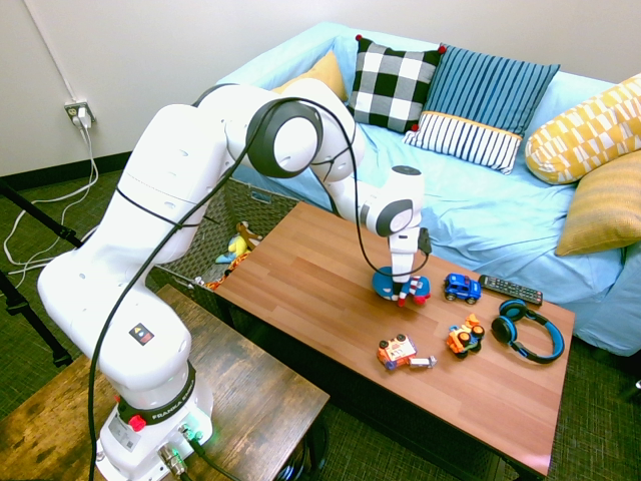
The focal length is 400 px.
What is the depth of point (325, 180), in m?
0.674
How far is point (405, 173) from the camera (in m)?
0.856
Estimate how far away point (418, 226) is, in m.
0.939
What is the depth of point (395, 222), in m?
0.834
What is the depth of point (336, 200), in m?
0.883
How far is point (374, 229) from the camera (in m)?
0.856
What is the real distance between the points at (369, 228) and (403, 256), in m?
0.119
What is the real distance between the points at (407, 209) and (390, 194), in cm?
4.8
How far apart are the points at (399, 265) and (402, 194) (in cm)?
17.6
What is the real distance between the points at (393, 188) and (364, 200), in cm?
6.7
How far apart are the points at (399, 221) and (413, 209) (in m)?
0.049
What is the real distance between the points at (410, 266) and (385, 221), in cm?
15.9
